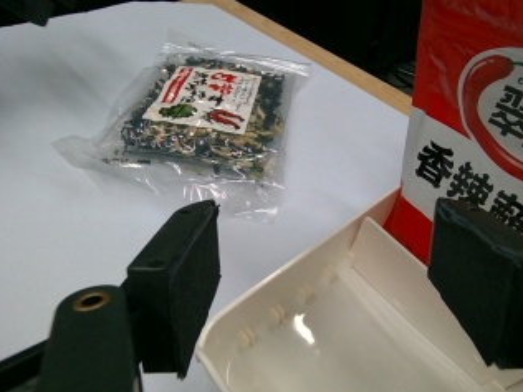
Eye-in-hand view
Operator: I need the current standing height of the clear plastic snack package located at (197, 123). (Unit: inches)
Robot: It stands 1.0 inches high.
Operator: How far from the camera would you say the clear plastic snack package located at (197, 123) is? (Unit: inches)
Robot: About 13.7 inches from the camera.
